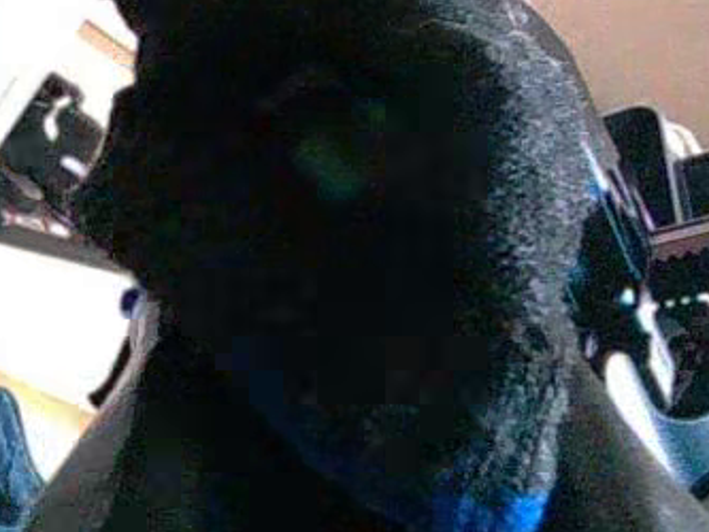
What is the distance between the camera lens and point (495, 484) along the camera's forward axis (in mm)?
58

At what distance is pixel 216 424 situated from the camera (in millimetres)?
64

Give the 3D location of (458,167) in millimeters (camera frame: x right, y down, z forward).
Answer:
(7, -7, 59)

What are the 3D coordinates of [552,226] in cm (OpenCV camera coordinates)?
(1.3, -0.3, 6.0)

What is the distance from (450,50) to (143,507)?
1.48 inches

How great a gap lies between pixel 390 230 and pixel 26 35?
27.0 centimetres

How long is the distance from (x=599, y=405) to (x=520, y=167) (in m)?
0.023

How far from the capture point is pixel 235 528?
6.1 centimetres

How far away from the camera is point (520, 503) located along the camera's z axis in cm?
5.9

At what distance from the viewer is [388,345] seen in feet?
0.194

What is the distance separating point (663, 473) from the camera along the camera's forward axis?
0.069m

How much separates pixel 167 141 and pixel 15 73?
252mm

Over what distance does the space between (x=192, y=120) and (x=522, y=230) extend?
28 millimetres

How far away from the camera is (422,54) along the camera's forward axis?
61 mm

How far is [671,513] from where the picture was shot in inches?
2.55

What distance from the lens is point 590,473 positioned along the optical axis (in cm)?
6.5

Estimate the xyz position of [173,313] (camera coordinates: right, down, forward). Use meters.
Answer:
(-0.014, 0.004, 0.066)

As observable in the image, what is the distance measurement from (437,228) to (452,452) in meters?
0.015
